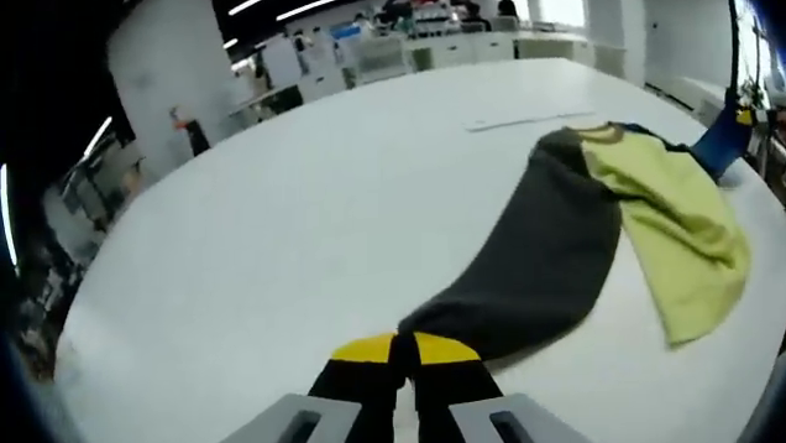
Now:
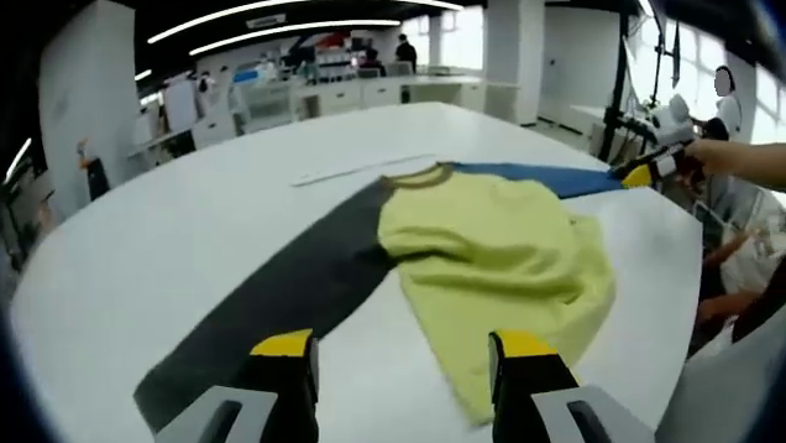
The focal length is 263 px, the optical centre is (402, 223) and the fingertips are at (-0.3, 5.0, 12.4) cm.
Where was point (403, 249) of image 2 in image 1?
[621, 192]
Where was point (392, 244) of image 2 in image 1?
[612, 187]
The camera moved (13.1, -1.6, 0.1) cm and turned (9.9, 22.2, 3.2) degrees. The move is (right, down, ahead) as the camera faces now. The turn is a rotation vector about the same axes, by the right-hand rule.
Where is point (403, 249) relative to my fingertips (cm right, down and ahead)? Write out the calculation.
In image 1: (621, 192)
Lens distortion: too large to triangulate
Estimated depth ≈ 27.2 cm
Right of the camera = (x - centre x) · depth / focal length = (403 - 402) · 27.2 / 263 = 0.1 cm
Down from the camera = (y - centre y) · depth / focal length = (249 - 223) · 27.2 / 263 = 2.7 cm
From the fingertips = (right, down, depth) - fingertips = (0.1, 2.7, 27.2) - (-0.3, 5.0, 12.4) = (0.4, -2.3, 14.8) cm
Would the fingertips close on that exact spot? no
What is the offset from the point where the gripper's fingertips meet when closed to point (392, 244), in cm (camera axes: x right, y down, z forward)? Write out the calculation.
In image 1: (612, 187)
Lens distortion: too large to triangulate
Estimated depth ≈ 28.3 cm
Right of the camera = (x - centre x) · depth / focal length = (392 - 402) · 28.3 / 263 = -1.1 cm
Down from the camera = (y - centre y) · depth / focal length = (244 - 223) · 28.3 / 263 = 2.3 cm
From the fingertips = (right, down, depth) - fingertips = (-1.1, 2.3, 28.3) - (-0.3, 5.0, 12.4) = (-0.8, -2.7, 15.9) cm
Would the fingertips close on that exact spot? no
